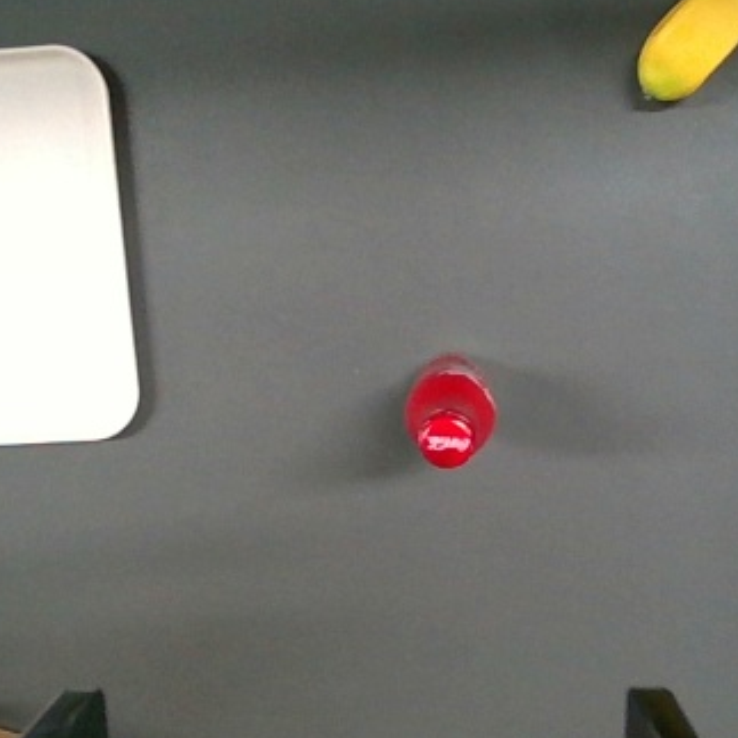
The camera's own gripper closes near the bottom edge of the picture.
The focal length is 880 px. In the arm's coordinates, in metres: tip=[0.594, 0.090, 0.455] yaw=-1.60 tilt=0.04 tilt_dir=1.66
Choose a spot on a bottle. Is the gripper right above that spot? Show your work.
Bottle: pixel (451, 412)
Spot straight below the gripper: (416, 437)
Gap right in the image ≈ 0.017 m
Gap up in the image ≈ 0.010 m
Image right, in the arm's axes = (cos(yaw), sin(yaw)) = (cos(-1.60), sin(-1.60)) = (-0.029, -1.000)
Image up, in the arm's axes = (-sin(yaw), cos(yaw)) = (1.000, -0.029)
Move = gap right × image right + gap up × image up = 0.017 × (-0.029, -1.000) + 0.010 × (1.000, -0.029) = (0.010, -0.017) m
Target = tip + move = (0.594, 0.090) + (0.010, -0.017) = (0.604, 0.073) m
Distance to move = √(0.010² + (-0.017)²) = 0.01972 m
Lined up (within 0.02 m)? 0.01972 < 0.02, so yes
